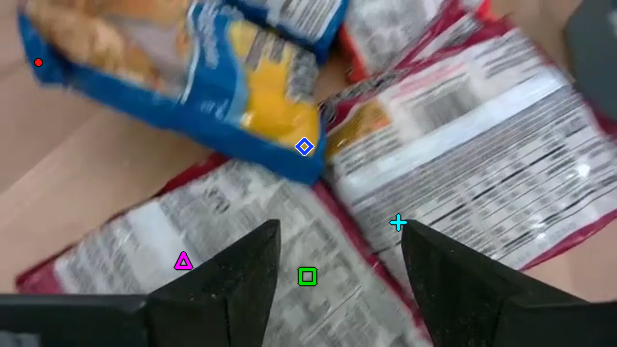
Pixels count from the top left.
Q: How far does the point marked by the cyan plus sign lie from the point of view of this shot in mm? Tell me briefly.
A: 126 mm from the camera.
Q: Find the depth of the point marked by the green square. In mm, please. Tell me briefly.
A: About 121 mm.
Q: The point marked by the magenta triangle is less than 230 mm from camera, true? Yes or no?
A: Yes.
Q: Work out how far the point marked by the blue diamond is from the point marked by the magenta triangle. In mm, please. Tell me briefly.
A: 62 mm or so.
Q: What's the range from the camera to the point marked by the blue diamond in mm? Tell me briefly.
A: Depth: 126 mm.
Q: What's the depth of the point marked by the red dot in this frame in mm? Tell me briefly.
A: 103 mm, roughly.
